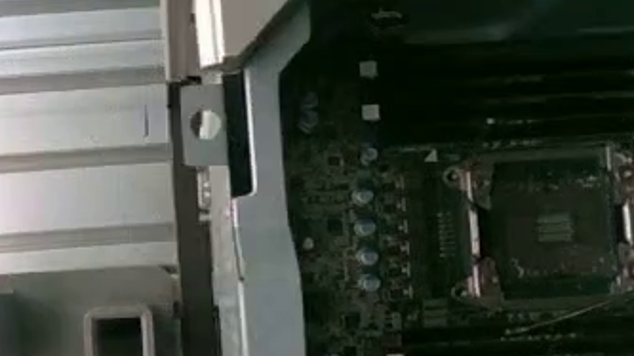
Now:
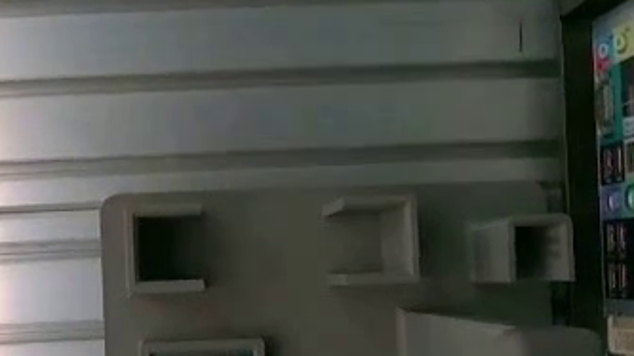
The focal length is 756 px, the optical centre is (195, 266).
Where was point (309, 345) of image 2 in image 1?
out of view
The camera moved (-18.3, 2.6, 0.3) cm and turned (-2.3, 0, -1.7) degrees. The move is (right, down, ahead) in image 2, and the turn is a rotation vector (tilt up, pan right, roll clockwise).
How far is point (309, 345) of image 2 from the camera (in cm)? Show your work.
In image 1: out of view, so can't triangulate
Depth ~ 36.0 cm
